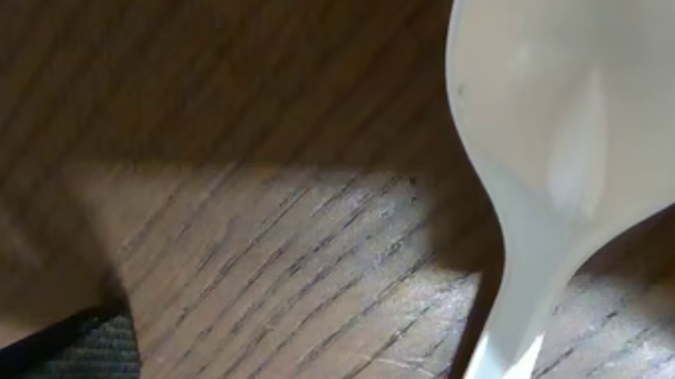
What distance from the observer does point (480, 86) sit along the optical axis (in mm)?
75

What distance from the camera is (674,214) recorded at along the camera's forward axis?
80 millimetres

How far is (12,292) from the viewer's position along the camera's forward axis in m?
0.10

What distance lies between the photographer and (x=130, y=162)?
8.8cm

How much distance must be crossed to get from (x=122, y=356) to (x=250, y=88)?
47mm

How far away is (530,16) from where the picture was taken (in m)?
0.07

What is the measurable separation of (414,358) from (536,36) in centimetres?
5.1

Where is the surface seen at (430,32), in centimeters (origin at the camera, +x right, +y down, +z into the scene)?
(1.1, -1.8, 7.4)

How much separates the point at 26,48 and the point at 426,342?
0.07m

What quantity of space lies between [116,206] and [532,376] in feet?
0.21

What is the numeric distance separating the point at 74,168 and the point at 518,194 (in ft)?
0.19

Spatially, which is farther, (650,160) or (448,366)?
(448,366)

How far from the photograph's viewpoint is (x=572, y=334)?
0.298ft

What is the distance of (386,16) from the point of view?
74mm

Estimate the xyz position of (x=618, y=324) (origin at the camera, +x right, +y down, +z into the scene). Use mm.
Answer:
(40, 19, 89)

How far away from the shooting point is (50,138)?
0.09 meters

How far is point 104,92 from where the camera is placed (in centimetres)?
8.4

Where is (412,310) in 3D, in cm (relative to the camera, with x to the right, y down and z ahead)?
(1.1, 1.7, 9.3)

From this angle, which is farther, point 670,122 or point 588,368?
point 588,368

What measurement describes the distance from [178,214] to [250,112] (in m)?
0.02
